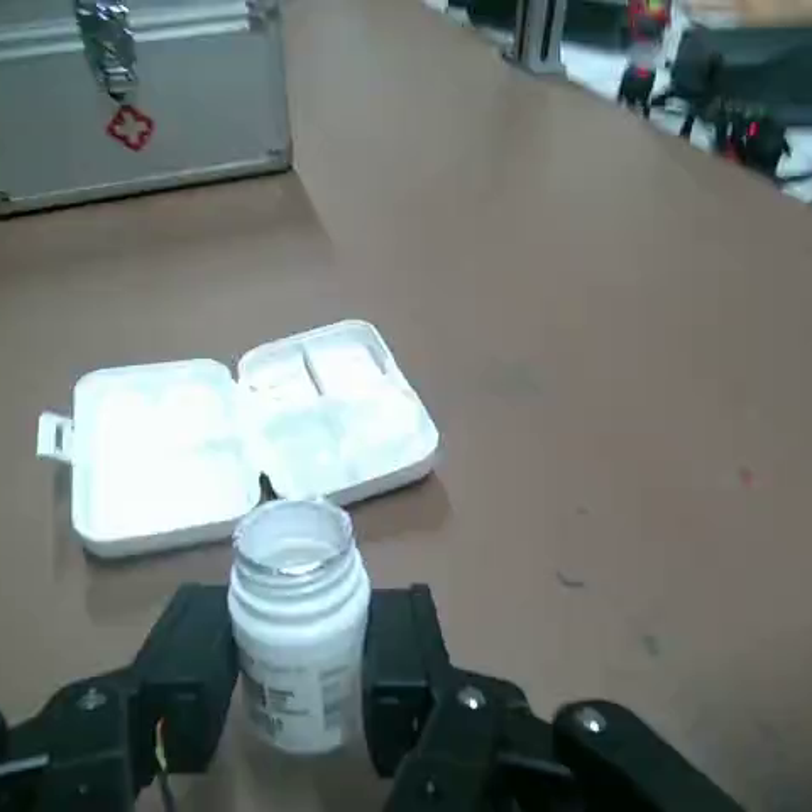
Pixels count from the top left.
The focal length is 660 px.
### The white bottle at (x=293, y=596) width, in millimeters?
27 mm

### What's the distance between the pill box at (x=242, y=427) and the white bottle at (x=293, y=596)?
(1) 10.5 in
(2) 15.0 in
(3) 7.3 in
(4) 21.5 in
3

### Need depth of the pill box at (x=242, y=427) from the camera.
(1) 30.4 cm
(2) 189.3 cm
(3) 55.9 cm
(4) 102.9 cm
1

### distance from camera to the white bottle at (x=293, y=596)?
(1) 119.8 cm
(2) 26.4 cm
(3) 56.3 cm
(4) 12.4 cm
4

